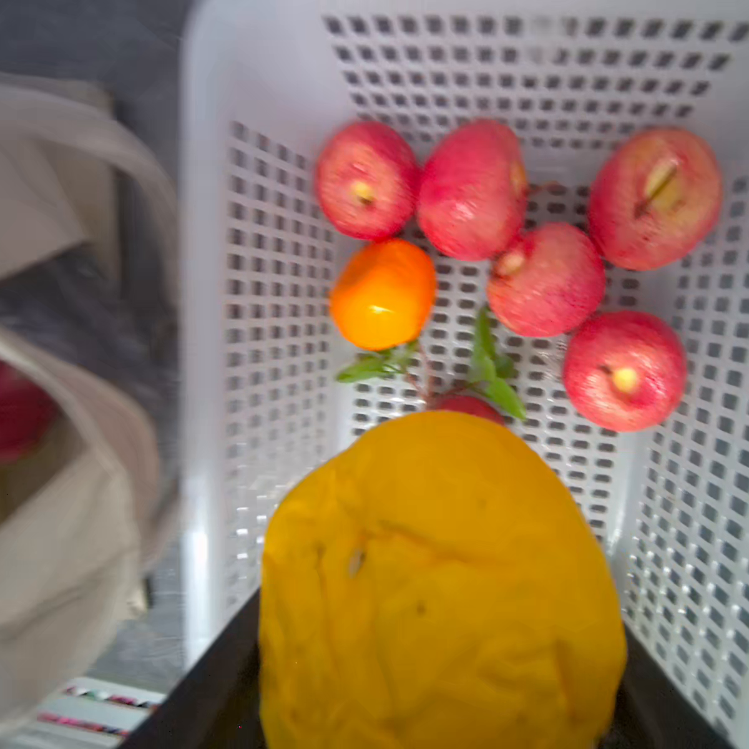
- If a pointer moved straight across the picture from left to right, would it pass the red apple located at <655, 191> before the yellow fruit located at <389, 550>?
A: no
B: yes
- A
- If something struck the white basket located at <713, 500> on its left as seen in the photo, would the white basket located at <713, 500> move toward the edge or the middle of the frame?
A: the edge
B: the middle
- A
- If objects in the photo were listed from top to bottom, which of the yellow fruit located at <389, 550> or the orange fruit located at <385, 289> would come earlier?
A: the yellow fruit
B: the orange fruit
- B
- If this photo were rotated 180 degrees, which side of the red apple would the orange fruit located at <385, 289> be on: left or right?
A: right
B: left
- A
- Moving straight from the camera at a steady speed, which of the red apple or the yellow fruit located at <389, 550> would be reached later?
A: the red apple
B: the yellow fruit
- A
